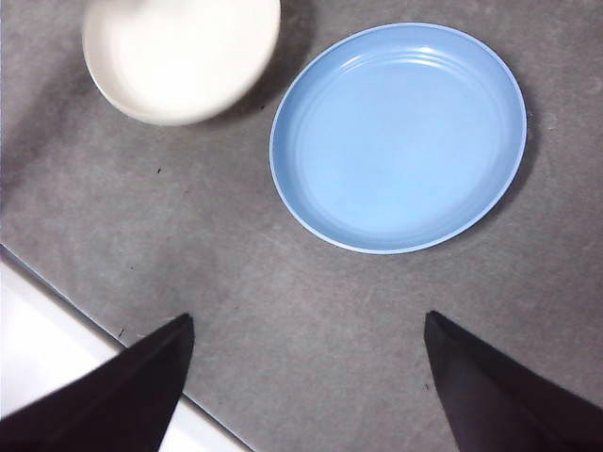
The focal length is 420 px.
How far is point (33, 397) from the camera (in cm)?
38.8
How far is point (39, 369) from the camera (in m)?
0.40
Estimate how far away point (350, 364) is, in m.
0.32
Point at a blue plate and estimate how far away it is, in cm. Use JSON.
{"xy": [399, 134], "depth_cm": 35.3}
